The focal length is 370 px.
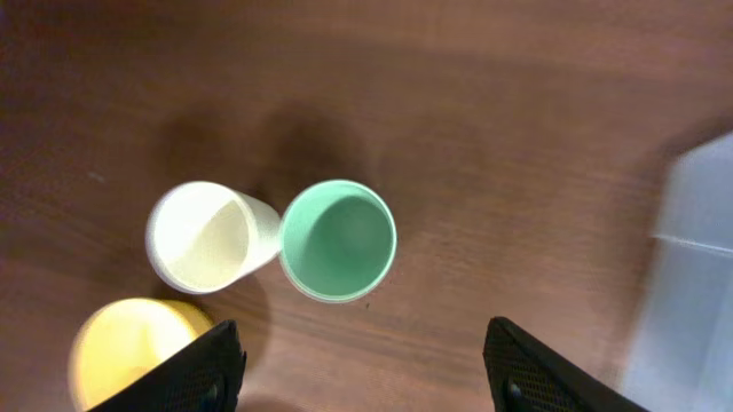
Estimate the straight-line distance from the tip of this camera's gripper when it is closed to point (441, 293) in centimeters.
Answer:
22.5

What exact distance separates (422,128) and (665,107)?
0.615 feet

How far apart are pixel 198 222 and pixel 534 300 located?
0.904ft

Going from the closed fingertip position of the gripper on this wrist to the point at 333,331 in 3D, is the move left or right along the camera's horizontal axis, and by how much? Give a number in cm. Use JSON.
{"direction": "left", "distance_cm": 2.9}

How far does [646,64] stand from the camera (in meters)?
0.287

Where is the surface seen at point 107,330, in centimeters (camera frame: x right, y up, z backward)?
(-23.1, -10.9, -32.6)

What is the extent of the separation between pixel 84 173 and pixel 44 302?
0.453ft

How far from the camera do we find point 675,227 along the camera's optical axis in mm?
280

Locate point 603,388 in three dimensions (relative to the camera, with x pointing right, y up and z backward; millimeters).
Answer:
(39, -30, -60)

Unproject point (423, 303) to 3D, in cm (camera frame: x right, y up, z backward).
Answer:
(4.6, -8.1, -31.0)

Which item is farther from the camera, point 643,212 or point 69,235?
point 69,235

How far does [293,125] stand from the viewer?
0.335 metres

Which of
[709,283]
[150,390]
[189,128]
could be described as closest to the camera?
[150,390]

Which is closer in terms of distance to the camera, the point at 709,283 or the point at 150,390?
the point at 150,390

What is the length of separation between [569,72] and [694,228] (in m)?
0.151

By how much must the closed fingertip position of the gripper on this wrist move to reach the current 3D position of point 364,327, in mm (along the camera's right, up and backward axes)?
(-2, -70, -222)

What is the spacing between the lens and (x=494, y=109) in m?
0.306

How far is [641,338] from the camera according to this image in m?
0.281

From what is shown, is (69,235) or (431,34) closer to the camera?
(431,34)

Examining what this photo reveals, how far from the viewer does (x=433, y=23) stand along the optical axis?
0.317 meters

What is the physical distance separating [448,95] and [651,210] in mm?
181

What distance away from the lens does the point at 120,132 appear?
1.199 feet

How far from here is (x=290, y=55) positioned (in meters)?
0.338

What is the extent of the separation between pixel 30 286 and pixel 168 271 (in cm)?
23.9

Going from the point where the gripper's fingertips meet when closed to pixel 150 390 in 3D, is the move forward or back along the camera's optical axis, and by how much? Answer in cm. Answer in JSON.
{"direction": "back", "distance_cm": 3.5}

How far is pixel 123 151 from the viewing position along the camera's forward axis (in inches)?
14.35

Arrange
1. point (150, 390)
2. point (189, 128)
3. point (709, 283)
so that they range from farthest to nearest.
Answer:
point (189, 128), point (709, 283), point (150, 390)
